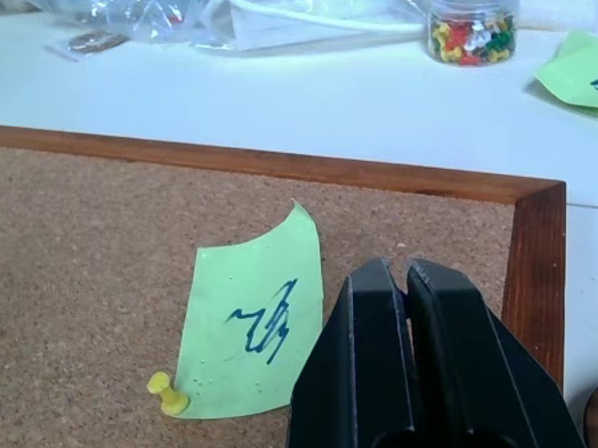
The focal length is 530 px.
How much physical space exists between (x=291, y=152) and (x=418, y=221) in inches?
3.34

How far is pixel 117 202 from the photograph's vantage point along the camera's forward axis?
246 millimetres

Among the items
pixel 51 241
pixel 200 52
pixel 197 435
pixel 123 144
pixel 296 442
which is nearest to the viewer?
pixel 296 442

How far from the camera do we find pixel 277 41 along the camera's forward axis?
0.395m

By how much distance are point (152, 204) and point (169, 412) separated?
11.5 centimetres

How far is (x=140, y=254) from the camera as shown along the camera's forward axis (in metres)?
0.212

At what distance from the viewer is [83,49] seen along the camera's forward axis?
0.447m

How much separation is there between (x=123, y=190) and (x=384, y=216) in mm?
124

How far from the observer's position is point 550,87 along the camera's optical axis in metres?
0.280

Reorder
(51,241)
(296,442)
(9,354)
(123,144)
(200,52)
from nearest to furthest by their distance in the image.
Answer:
(296,442) → (9,354) → (51,241) → (123,144) → (200,52)

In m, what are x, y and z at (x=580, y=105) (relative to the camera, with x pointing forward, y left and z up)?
(0.271, -0.149, 0.063)

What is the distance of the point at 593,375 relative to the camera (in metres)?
0.144

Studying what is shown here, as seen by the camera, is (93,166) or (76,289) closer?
(76,289)

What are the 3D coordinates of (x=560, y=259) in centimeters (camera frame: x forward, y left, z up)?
(17.7, -9.1, -1.2)

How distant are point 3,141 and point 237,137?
0.139 meters

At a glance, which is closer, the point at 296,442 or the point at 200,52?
the point at 296,442

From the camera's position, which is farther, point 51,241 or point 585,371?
point 51,241

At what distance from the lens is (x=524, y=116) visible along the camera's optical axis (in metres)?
0.270

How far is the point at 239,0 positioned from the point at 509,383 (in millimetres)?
383

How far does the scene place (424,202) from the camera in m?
0.217

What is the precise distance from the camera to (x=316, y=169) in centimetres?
24.3

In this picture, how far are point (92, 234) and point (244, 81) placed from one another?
0.166 m

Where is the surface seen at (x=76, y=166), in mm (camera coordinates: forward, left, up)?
(278, 114, 29)
